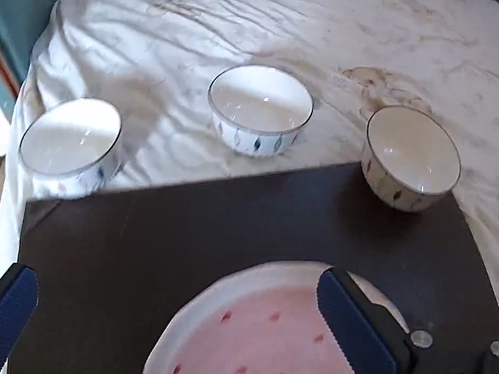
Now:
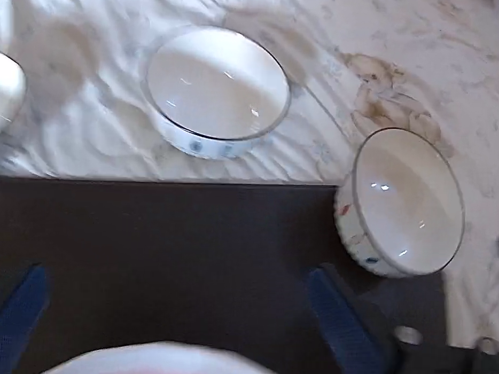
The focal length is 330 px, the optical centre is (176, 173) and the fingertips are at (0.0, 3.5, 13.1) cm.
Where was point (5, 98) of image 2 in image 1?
[104, 129]
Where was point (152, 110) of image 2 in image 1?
[220, 124]
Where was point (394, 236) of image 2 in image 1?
[408, 173]
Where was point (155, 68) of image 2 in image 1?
[215, 97]
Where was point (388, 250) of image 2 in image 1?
[406, 181]
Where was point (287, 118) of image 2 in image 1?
[313, 123]
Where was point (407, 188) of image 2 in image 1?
[412, 148]
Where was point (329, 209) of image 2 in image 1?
[359, 174]
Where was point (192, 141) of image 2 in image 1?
[254, 140]
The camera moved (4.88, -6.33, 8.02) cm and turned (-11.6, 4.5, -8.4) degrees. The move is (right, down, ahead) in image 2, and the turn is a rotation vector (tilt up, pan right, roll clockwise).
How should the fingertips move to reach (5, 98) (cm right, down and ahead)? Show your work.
In image 1: (104, 129)
Lens distortion: too large to triangulate
Estimated depth ≈ 23.5 cm
Right of the camera ≈ -13.8 cm
Down from the camera ≈ -6.1 cm
Offset = (right, down, depth) - fingertips = (-13.8, -6.1, 23.5) - (0.0, 3.5, 13.1) = (-13.8, -9.6, 10.4) cm
Between the fingers? no
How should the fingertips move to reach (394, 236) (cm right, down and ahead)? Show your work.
In image 1: (408, 173)
Lens distortion: significant, but it mostly cancels in the depth
With the camera's turn undone = (408, 173) rotated by (11.6, -4.5, 8.4) degrees = (376, 138)
Disparity in y = 138 - 236 = -98 px
Pixels from centre = 138 - 173 = -35 px
Depth = (focal length × move down - pixels from centre × move ahead) / disparity = (330 × (-6.33) - (-35) × 8.02) / (-98) = (-2088.9 - (-280.7)) / (-98) = -1808.2 / (-98) = 18.5 cm
Right of the camera ≈ 14.7 cm
Down from the camera ≈ 4.2 cm
Offset = (right, down, depth) - fingertips = (14.7, 4.2, 18.5) - (0.0, 3.5, 13.1) = (14.7, 0.7, 5.4) cm
Between the fingers? no
